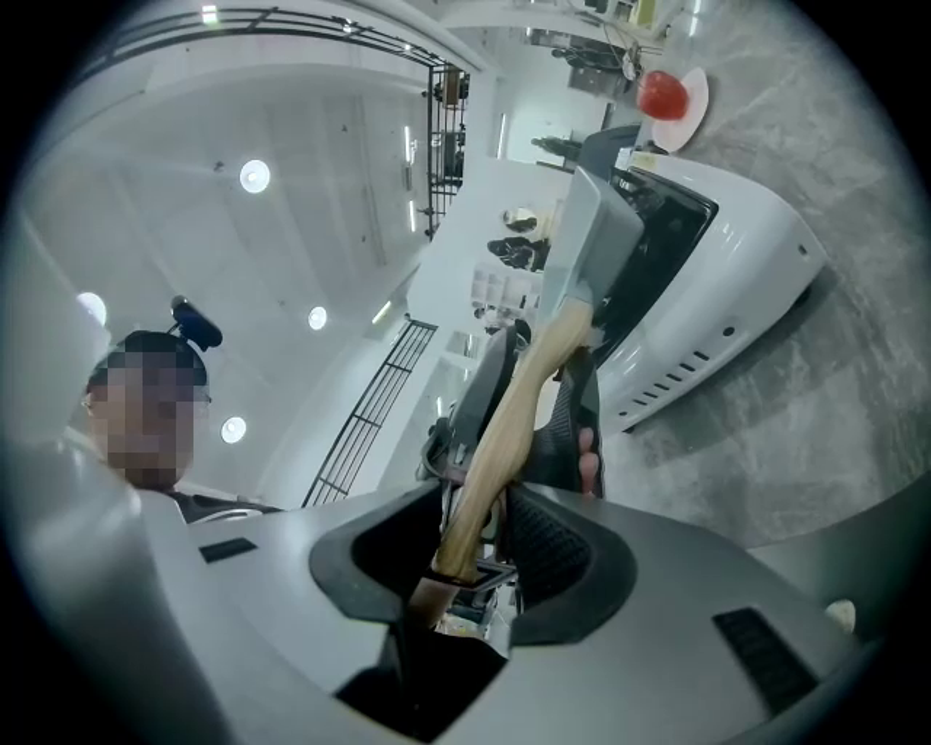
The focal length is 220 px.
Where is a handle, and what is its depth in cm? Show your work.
Position in the image: (502, 451)
Edge pixels: (488, 426), (529, 445)
Span in pixels = √((529 - 488)² + (445 - 426)²) = 45 px
Actual span ≈ 2.1 cm
Depth = focal length × actual span / span in pixels = 220 × 2.1 / 45 = 10.3 cm
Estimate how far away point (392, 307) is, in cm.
602.4
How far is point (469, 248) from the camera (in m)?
3.72
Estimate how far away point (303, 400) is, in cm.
426.7
